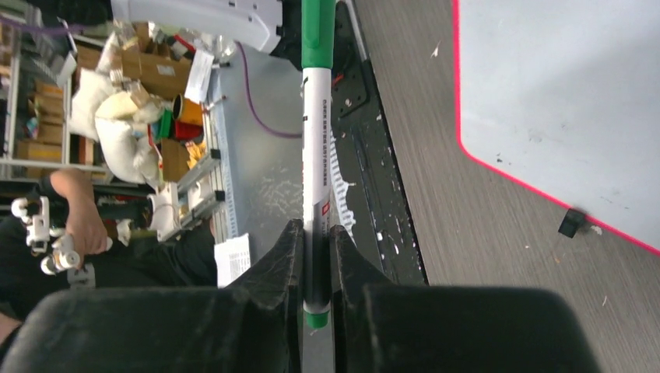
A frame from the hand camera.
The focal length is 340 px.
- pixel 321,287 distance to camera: 0.080 metres
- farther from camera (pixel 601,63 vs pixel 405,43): pixel 405,43
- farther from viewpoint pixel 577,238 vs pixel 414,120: pixel 414,120
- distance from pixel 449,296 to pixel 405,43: 0.511 metres
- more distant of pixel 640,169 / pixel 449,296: pixel 640,169
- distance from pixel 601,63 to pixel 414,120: 0.262 metres
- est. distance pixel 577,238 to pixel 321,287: 0.347 metres
